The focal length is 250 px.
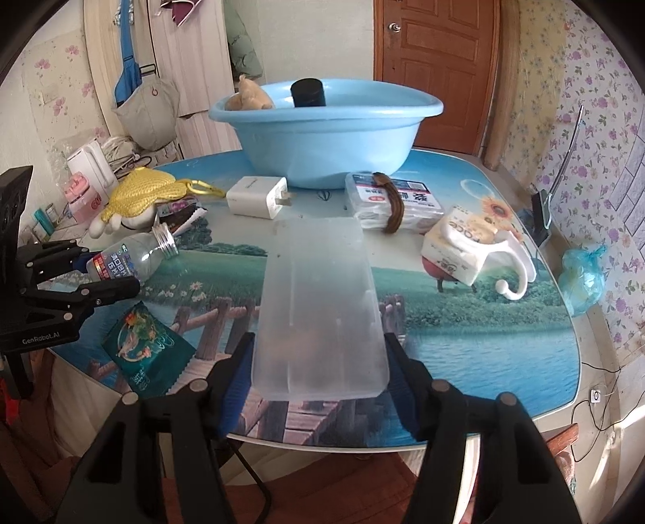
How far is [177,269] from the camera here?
18.0 cm

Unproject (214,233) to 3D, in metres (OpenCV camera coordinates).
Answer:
(-0.094, -0.035, 0.206)

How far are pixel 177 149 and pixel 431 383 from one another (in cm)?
119.2

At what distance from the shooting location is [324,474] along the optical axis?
123mm

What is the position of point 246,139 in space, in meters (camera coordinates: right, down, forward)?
(-0.068, -0.124, 0.200)

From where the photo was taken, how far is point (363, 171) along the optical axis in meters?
0.21

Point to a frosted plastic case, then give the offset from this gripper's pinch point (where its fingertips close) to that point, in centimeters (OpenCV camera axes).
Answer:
[319, 306], offset (-0.1, -2.0, -1.5)

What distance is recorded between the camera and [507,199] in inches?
45.29

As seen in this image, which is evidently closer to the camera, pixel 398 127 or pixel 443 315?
pixel 443 315

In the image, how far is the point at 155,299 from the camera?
16.1 cm

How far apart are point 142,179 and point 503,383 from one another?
1.093 feet

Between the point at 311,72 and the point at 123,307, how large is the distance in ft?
5.37

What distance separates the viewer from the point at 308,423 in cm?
10.8

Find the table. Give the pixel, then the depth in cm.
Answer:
(464, 343), 13.0 cm

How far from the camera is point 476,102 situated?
3.852 ft

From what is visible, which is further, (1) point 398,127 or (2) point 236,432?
(1) point 398,127

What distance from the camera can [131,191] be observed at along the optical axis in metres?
0.17

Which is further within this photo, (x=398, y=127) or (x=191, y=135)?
(x=191, y=135)

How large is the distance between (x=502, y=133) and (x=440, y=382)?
1905 mm
